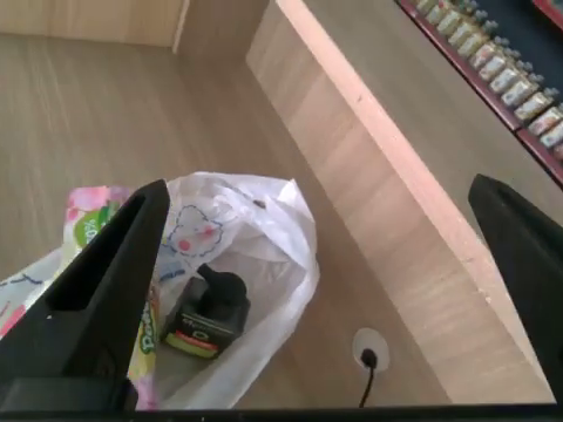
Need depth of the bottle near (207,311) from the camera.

12.8 inches

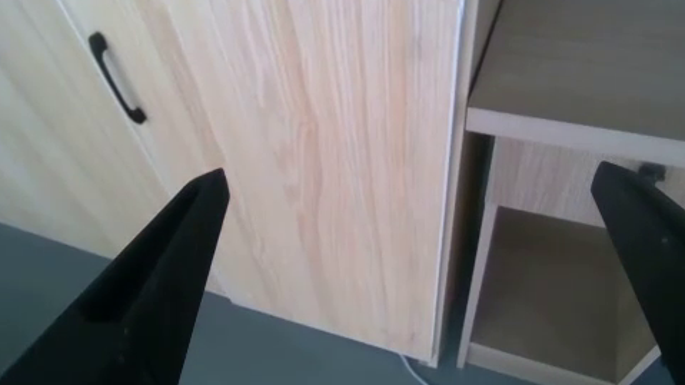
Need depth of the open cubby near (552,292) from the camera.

35.3 inches

